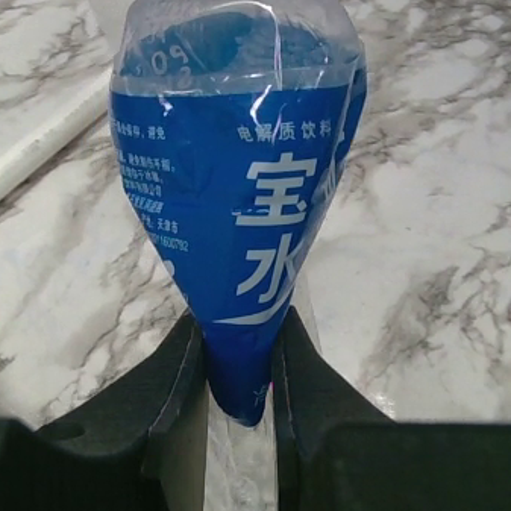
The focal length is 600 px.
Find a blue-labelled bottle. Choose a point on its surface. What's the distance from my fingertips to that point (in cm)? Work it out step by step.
Where the fingertips would meet: pixel (243, 319), depth ≈ 14.9 cm
Blue-labelled bottle: pixel (235, 159), depth ≈ 10.2 cm
Ahead = object depth − fingertip depth = 10.2 − 14.9 = -4.7 cm
Right of the fingertips ≈ 0.1 cm
Down from the fingertips ≈ -3.3 cm
Straight-line distance = √(ahead² + right² + down²) = √((-4.7)² + 0.1² + (-3.3)²) = 5.7 cm
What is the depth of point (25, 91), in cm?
52.3
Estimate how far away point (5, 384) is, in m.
0.379
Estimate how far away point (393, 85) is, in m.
0.524
